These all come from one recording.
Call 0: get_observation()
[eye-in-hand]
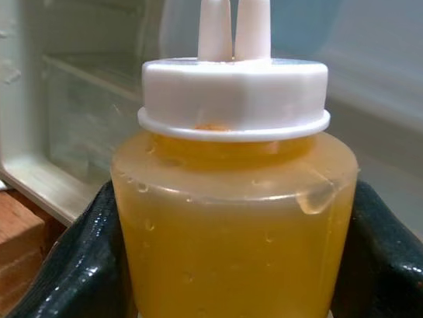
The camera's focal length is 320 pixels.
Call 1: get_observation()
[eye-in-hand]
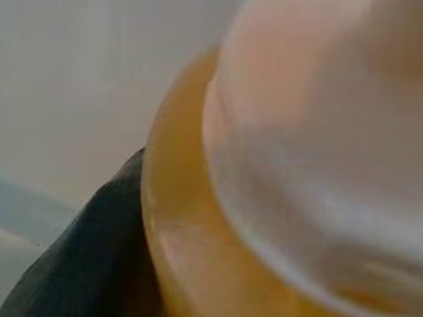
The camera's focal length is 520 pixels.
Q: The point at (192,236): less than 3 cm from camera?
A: no
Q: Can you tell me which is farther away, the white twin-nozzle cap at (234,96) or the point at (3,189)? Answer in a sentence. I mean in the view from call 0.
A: I'd go with the point at (3,189).
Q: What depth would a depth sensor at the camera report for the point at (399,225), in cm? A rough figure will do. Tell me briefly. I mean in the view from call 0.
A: Estimated at 6 cm.
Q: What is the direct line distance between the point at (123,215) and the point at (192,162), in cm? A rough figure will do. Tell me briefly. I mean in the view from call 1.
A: About 1 cm apart.
